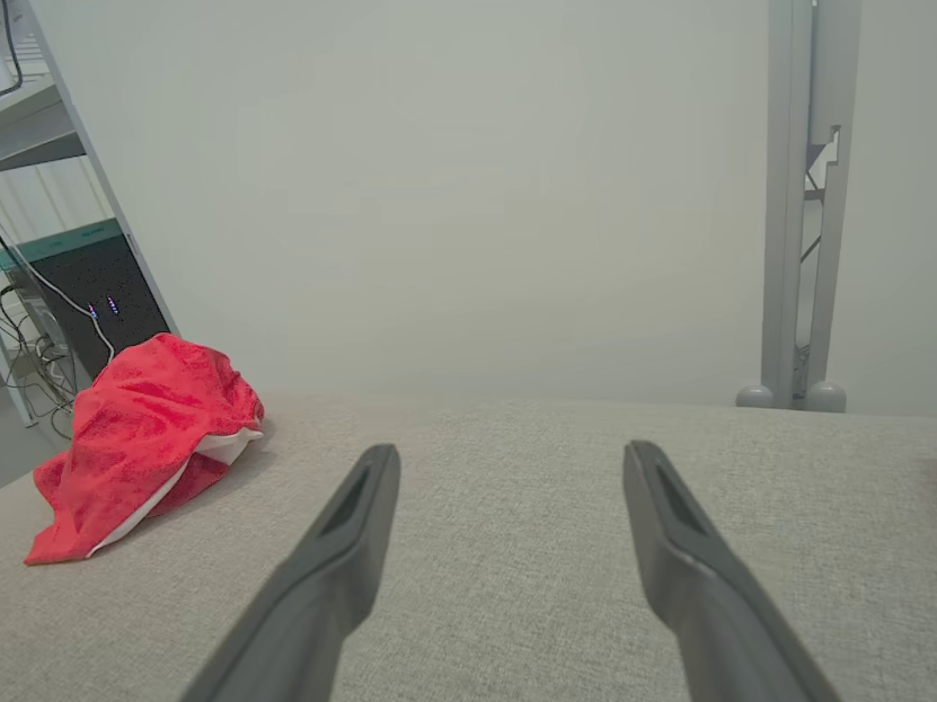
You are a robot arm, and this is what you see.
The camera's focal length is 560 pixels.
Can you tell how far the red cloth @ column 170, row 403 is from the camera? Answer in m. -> 0.366 metres.
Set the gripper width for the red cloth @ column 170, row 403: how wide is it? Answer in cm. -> 9.2 centimetres.
